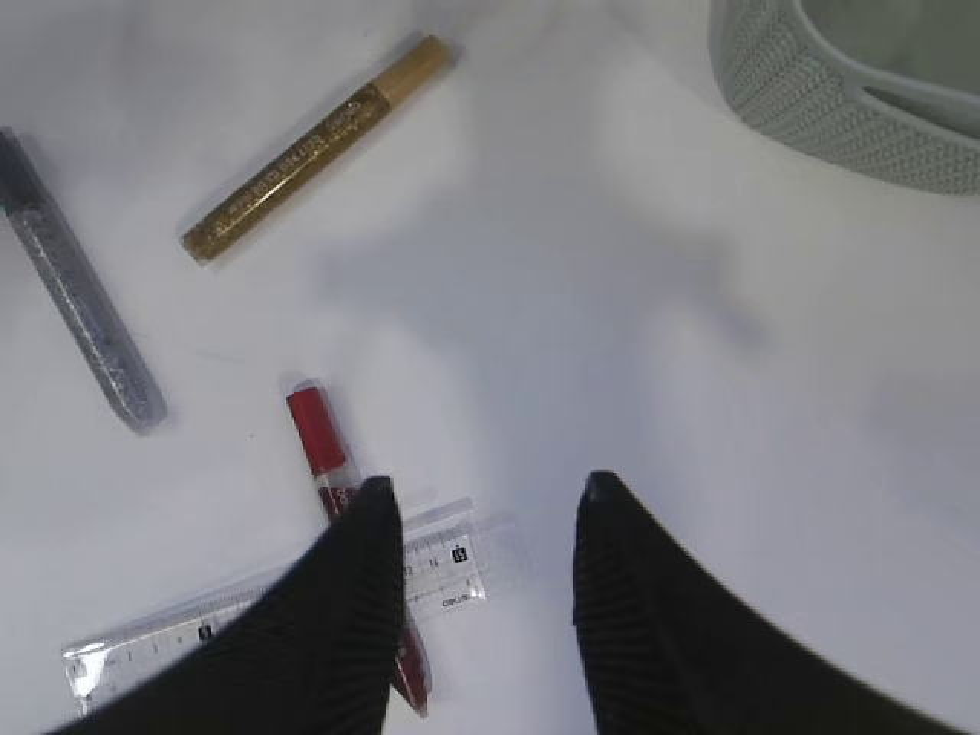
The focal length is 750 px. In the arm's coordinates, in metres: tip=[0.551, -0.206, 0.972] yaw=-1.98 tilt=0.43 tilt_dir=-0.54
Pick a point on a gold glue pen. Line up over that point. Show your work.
Gold glue pen: pixel (369, 106)
Where the gripper would land: (451, 400)
Offset right in the image ≈ -0.033 m
Offset up in the image ≈ 0.118 m
Image right, in the arm's axes = (cos(yaw), sin(yaw)) = (cos(-1.98), sin(-1.98)) = (-0.398, -0.917)
Image up, in the arm's axes = (-sin(yaw), cos(yaw)) = (0.917, -0.398)
Move = offset right * image right + offset up * image up = -0.033 * (-0.398, -0.917) + 0.118 * (0.917, -0.398) = (0.121, -0.017) m
New position = tip + move = (0.551, -0.206) + (0.121, -0.017) = (0.672, -0.223) m
Length of the move = sqrt(0.121^2 + (-0.017)^2) = 0.122 m
Lined up before moving (within 0.02 m)? 0.122 >= 0.02, so no
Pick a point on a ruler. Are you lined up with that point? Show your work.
Ruler: pixel (114, 662)
Where the gripper would land: (451, 400)
Offset right in the image ≈ -0.129 m
Offset up in the image ≈ -0.097 m
Image right, in the arm's axes = (cos(yaw), sin(yaw)) = (cos(-1.98), sin(-1.98)) = (-0.398, -0.917)
Image up, in the arm's axes = (-sin(yaw), cos(yaw)) = (0.917, -0.398)
Move = offset right * image right + offset up * image up = -0.129 * (-0.398, -0.917) + (-0.097) * (0.917, -0.398) = (-0.038, 0.157) m
New position = tip + move = (0.551, -0.206) + (-0.038, 0.157) = (0.513, -0.049) m
Length of the move = sqrt((-0.038)^2 + 0.157^2) = 0.162 m
Lined up (within 0.02 m)? 0.162 >= 0.02, so no
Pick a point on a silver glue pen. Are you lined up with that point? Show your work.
Silver glue pen: pixel (63, 267)
Where the gripper would land: (451, 400)
Offset right in the image ≈ -0.148 m
Offset up in the image ≈ 0.053 m
Image right, in the arm's axes = (cos(yaw), sin(yaw)) = (cos(-1.98), sin(-1.98)) = (-0.398, -0.917)
Image up, in the arm's axes = (-sin(yaw), cos(yaw)) = (0.917, -0.398)
Move = offset right * image right + offset up * image up = -0.148 * (-0.398, -0.917) + 0.053 * (0.917, -0.398) = (0.108, 0.115) m
New position = tip + move = (0.551, -0.206) + (0.108, 0.115) = (0.659, -0.091) m
Length of the move = sqrt(0.108^2 + 0.115^2) = 0.158 m
Lined up (within 0.02 m)? 0.158 >= 0.02, so no
